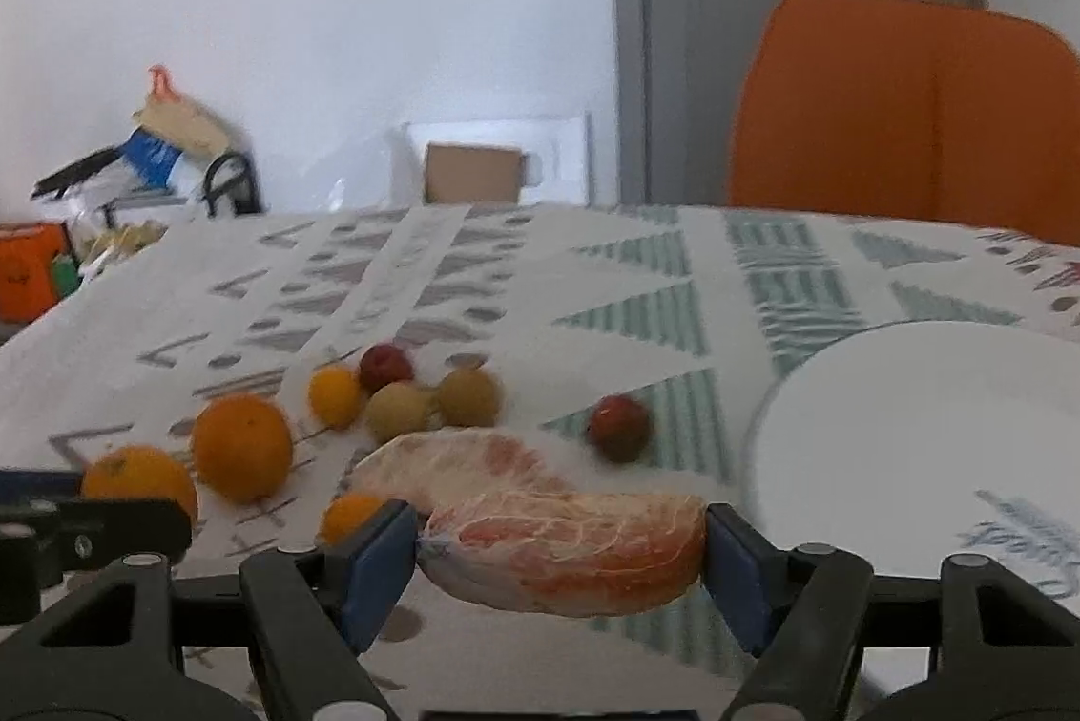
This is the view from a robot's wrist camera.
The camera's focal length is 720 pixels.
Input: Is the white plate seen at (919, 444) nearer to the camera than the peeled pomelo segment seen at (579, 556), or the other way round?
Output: peeled pomelo segment
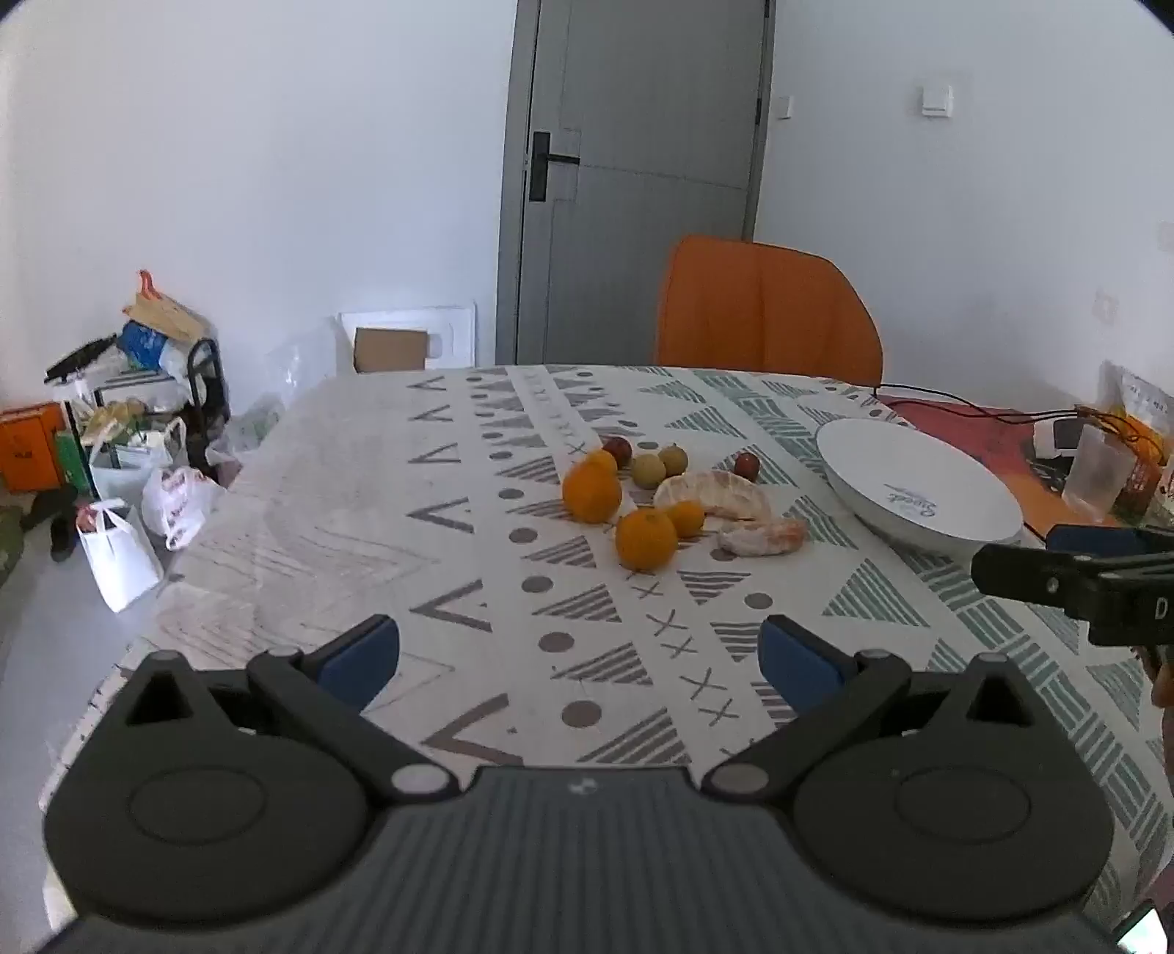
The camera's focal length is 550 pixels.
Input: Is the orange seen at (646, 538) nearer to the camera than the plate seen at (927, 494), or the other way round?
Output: orange
